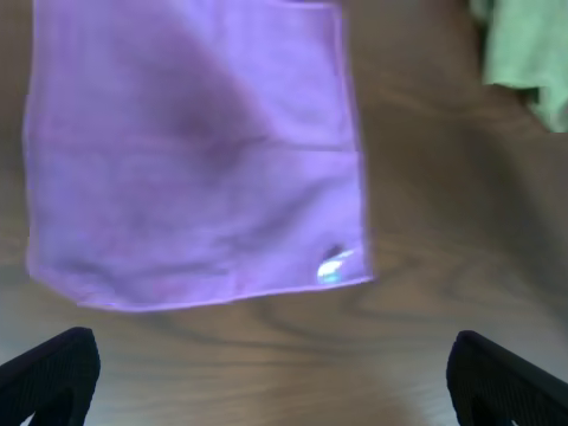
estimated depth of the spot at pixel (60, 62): 12 inches
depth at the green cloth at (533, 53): 21 inches
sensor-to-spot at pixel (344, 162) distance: 16 inches
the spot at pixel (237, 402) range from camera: 12 inches
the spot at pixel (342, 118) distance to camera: 16 inches
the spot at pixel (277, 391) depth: 13 inches
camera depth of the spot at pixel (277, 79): 15 inches
